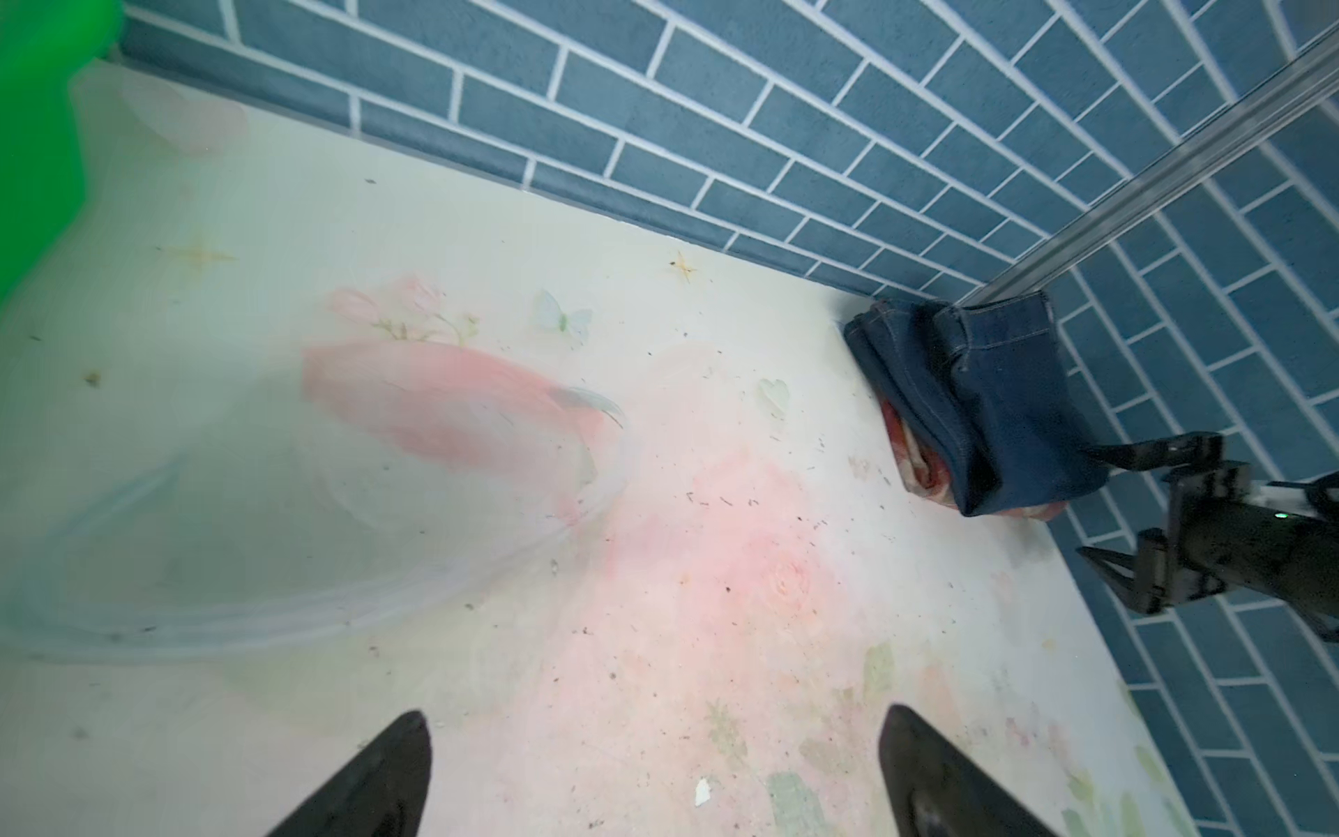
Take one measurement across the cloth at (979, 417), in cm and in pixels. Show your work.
Real span ~ 19.3 cm
Endpoints: (940, 302), (1011, 509)
Apparent span = sqrt((1011 - 940)**2 + (509 - 302)**2) = 219 px
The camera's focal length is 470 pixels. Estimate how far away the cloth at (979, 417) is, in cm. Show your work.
Distance from the camera = focal length * real span / apparent span = 470 * 19.3 / 219 = 41.4 cm
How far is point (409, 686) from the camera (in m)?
0.208
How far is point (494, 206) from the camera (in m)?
0.347
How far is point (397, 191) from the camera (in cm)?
31.3
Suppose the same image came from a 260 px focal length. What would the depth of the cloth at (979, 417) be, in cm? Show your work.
Distance from the camera = focal length * real span / apparent span = 260 * 19.3 / 219 = 22.9 cm
